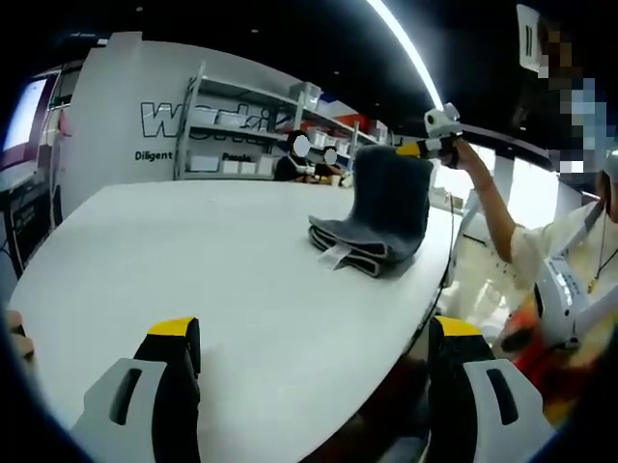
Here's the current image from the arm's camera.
Tell me how far it is between the point at (x=413, y=323) and the point at (x=298, y=105). In mm, please. -> 2973 mm
I'm wondering how far the point at (x=379, y=105) is from the point at (x=270, y=249). In mm, please. -> 5163 mm
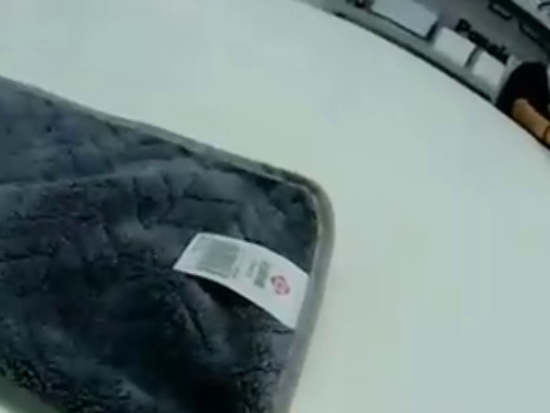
Tell me how far it is between the point at (x=499, y=138) and the point at (x=242, y=76). In mm, please. -> 533 mm
I'm wondering how far the point at (x=378, y=142) is from the point at (x=200, y=309). In mm, please. -> 272 mm
